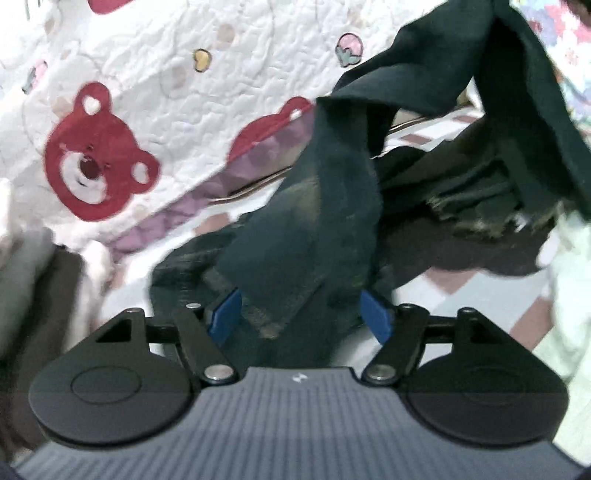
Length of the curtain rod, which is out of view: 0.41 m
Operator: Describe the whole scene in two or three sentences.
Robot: A dark piece of clothing hangs down over a patterned bed-like surface, with its lower part resting on it. Behind it is a white quilted cover with a cartoon print, and more fabric lies to the left and right. A grey and black gripper with blue tips reaches in from the bottom of the view.
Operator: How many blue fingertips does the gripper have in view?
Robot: Two blue fingertips
Operator: Is the spot at x=91, y=102 or the checked sheet seen at x=491, y=295 the nearer one?
Robot: checked sheet seen at x=491, y=295
Operator: Range to the spot at x=402, y=287? Measure in cm.
Robot: 24.6
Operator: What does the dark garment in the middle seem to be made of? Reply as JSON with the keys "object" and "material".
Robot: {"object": "dark garment", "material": "woven fabric, possibly denim"}
Operator: If I'm looking through this camera, how far away is the spot at x=103, y=264? Measure in cm.
Robot: 38.6
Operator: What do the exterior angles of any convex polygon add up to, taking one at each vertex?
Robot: They always add up to 360 degrees.
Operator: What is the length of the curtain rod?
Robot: 0.41 m
